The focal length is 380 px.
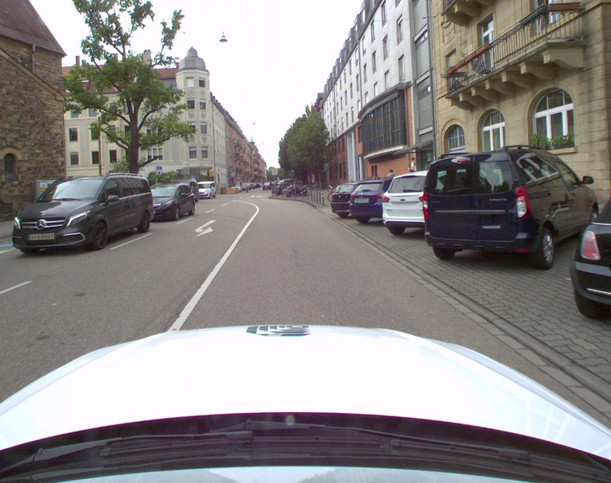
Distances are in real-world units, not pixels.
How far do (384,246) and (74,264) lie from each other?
6.35 m

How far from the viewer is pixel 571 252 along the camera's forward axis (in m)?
4.06

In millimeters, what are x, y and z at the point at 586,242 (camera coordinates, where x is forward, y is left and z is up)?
(3954, -2659, 25)

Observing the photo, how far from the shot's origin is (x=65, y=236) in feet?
27.0

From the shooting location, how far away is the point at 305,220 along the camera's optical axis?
14.9 m

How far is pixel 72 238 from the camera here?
8.06 m

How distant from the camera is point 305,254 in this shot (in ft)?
26.1

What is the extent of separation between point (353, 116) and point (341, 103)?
7.93 m

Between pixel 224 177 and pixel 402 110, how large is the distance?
5448cm

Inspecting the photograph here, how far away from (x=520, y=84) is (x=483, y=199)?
9.35m

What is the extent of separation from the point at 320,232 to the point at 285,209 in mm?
10461

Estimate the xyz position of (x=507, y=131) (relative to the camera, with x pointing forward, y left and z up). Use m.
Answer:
(14.33, -7.40, 4.05)

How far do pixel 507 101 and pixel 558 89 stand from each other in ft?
7.41

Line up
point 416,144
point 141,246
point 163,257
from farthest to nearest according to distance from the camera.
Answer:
1. point 416,144
2. point 141,246
3. point 163,257

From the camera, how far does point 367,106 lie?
3099cm

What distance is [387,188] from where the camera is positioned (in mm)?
9613

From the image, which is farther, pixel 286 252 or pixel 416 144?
pixel 416 144

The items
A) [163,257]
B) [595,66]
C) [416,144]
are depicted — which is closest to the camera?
[163,257]

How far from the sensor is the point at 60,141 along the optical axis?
20788mm

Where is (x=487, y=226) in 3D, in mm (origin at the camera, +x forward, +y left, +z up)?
(5908, -2644, 255)

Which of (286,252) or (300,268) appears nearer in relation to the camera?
(300,268)

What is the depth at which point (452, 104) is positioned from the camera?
54.0ft

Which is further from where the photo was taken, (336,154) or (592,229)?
(336,154)
